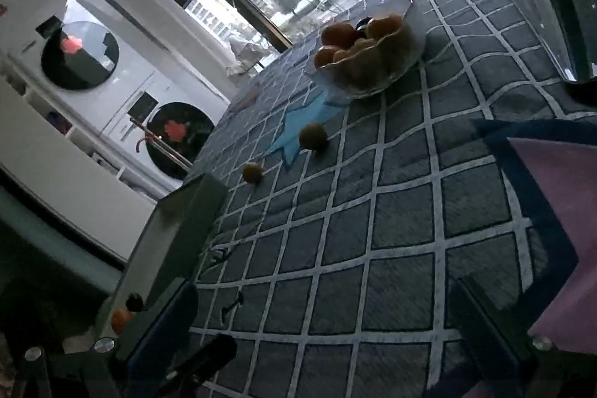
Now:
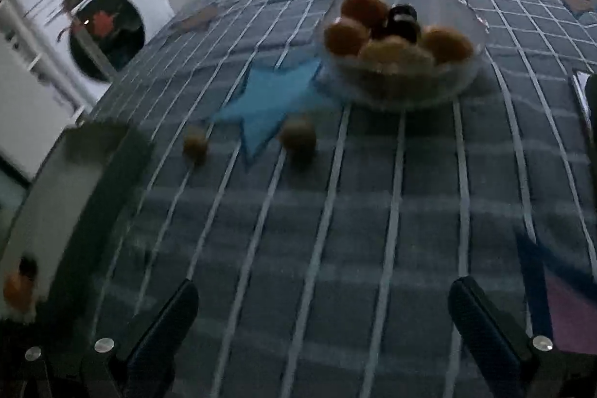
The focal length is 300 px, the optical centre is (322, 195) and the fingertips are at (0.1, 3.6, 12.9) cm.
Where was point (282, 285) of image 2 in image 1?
[309, 227]
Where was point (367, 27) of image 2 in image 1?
[342, 45]
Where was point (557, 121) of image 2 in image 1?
[506, 35]
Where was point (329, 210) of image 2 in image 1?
[338, 172]
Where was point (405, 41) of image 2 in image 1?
[362, 40]
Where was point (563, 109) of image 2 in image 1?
[513, 24]
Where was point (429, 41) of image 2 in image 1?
[370, 30]
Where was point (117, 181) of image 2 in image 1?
[199, 214]
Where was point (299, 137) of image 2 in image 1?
[311, 134]
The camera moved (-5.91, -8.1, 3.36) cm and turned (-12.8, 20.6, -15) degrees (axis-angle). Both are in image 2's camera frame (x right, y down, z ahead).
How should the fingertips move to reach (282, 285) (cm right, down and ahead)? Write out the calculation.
Same point in image 1: (309, 227)
Lens distortion: small
Corrected for the turn = (309, 227) rotated by (12.8, -20.6, 15) degrees = (195, 139)
Shift in y = 139 − 285 = -146 px
Pixels from centre = 139 − 195 = -56 px
Depth = (focal length × move down − pixels from centre × move ahead) / shift = (300 × (-8.1) − (-56) × 3.36) / (-146) = (-2430 − (-188.16)) / (-146) = -2241.84 / (-146) = 15.4 cm
Right of the camera ≈ -2.1 cm
Down from the camera ≈ 4.8 cm
From the fingertips = (right, down, depth) − fingertips = (-2.1, 4.8, 15.4) − (0.1, 3.6, 12.9) = (-2.2, 1.2, 2.5) cm
Would the fingertips close on that exact spot? no
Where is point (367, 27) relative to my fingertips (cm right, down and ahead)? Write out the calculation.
Same point in image 1: (342, 45)
Lens distortion: large, but it has little effect on this depth
Corrected for the turn = (342, 45) rotated by (12.8, -20.6, 15) degrees = (283, -57)
Shift in x = 283 − 367 = -84 px
Pixels from centre = 283 − 322 = -39 px
Depth = (focal length × move right − pixels from centre × move ahead) / shift = (300 × (-5.91) − (-39) × 3.36) / (-84) = (-1773 − (-131.04)) / (-84) = -1641.96 / (-84) = 19.5 cm
Right of the camera ≈ 3.4 cm
Down from the camera ≈ -12.5 cm
From the fingertips = (right, down, depth) − fingertips = (3.4, -12.5, 19.5) − (0.1, 3.6, 12.9) = (3.3, -16.1, 6.6) cm
Would the fingertips close on that exact spot? no
